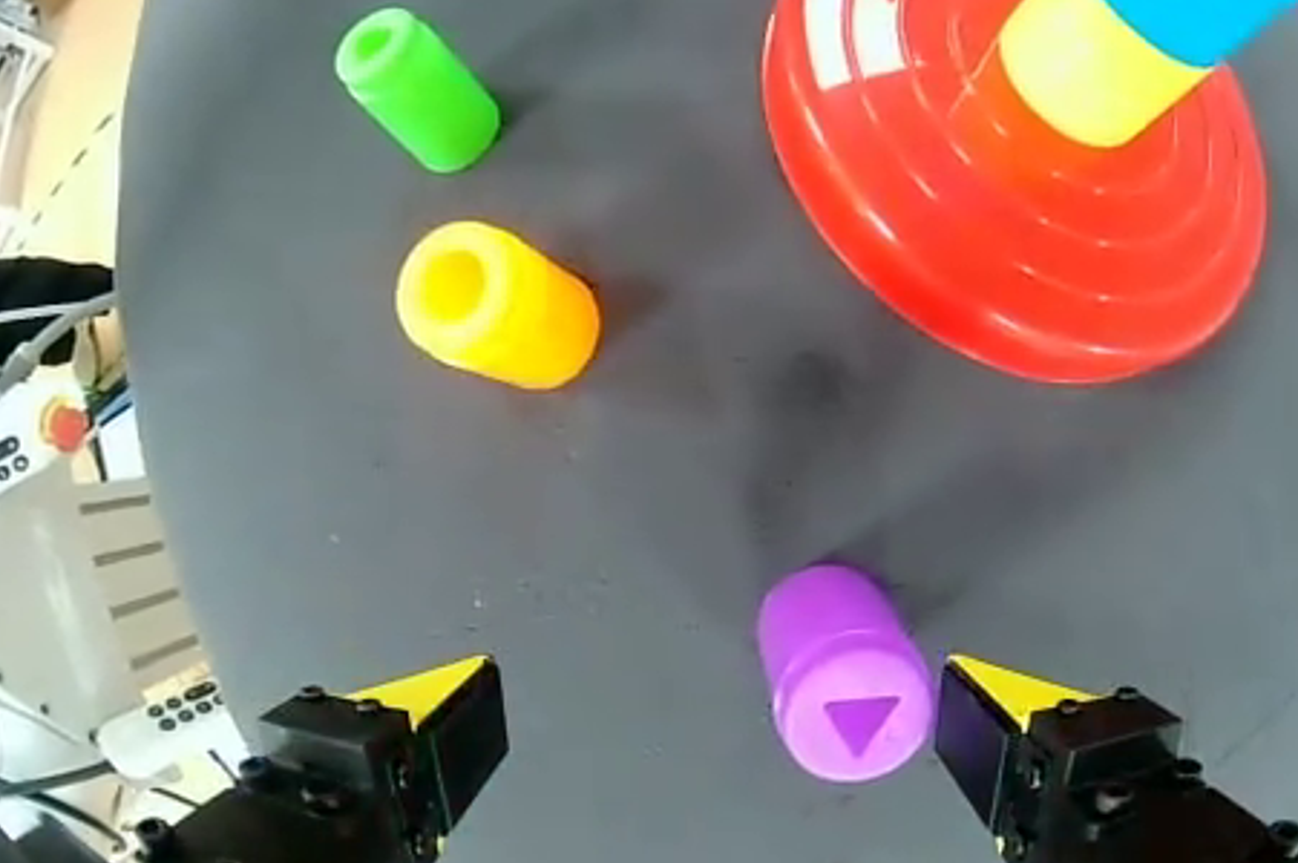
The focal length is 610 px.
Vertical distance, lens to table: 6.0 inches.
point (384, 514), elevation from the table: 0.0 inches.
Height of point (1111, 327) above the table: 0.8 inches.
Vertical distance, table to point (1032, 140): 0.9 inches.
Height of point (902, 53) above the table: 0.9 inches.
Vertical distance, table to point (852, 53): 0.9 inches.
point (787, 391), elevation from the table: 0.0 inches.
